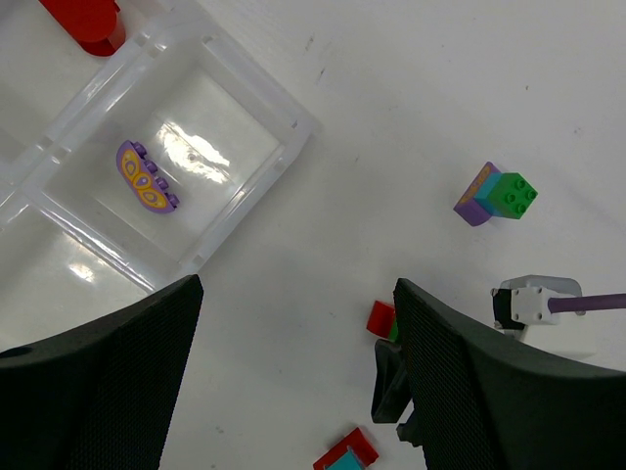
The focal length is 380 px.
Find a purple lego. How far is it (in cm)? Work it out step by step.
Location: (135, 168)
Edges: (121, 145), (167, 212)
Span in pixels = √((167 − 121)² + (212 − 145)²) = 81 px
Actual span ≈ 6.1 cm
Depth = focal length × actual span / span in pixels = 380 × 6.1 / 81 = 28.6 cm
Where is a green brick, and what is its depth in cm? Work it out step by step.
Location: (512, 196)
Edges: (500, 212), (524, 179)
Span in pixels = √((524 − 500)² + (212 − 179)²) = 41 px
Actual span ≈ 3.6 cm
Depth = focal length × actual span / span in pixels = 380 × 3.6 / 41 = 33.4 cm
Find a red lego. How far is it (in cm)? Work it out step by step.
Location: (383, 312)
Edges: (376, 334), (387, 303)
Span in pixels = √((387 − 376)² + (334 − 303)²) = 33 px
Actual span ≈ 3.3 cm
Depth = focal length × actual span / span in pixels = 380 × 3.3 / 33 = 38.0 cm
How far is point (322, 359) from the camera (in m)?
0.394
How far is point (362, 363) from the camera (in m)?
0.405
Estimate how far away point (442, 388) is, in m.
0.095
